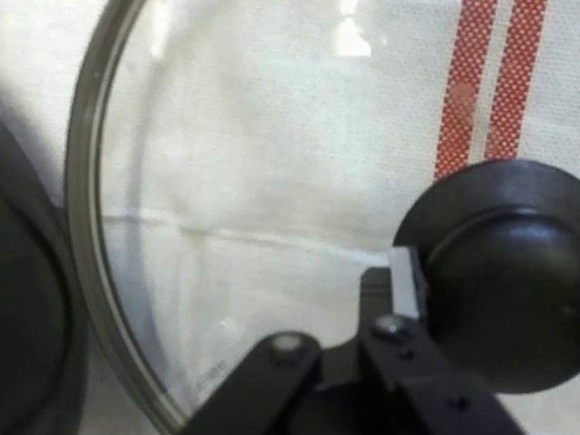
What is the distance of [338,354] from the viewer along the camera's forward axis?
127 mm

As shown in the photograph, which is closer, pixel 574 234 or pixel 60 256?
pixel 574 234

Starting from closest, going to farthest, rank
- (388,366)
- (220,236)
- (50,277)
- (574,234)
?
(388,366) < (574,234) < (50,277) < (220,236)

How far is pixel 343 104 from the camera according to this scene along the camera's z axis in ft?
0.714

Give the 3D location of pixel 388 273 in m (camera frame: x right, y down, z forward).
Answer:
(0.023, 0.013, 0.155)

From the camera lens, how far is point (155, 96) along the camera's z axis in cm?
22.3

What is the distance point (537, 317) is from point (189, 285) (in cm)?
12.4

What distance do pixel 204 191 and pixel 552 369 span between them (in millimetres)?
128

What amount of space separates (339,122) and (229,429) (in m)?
0.137

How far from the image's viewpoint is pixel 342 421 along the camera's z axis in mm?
119

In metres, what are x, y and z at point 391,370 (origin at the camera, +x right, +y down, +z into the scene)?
(0.017, 0.026, 0.111)

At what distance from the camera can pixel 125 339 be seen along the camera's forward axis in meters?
0.219

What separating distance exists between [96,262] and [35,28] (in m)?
0.080

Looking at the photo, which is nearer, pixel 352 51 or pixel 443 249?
pixel 443 249

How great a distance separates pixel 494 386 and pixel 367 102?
0.101 metres

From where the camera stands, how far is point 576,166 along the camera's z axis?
209 millimetres

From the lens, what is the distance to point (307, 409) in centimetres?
11.5

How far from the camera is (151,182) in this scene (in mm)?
230

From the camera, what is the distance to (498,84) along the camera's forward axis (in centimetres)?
20.6

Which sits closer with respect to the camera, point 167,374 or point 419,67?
point 419,67

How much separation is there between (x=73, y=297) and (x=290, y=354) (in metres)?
0.116

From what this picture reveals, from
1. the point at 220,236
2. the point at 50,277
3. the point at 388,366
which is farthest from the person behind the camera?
the point at 220,236

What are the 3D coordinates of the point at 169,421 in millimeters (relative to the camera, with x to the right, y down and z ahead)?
(-37, 65, 220)
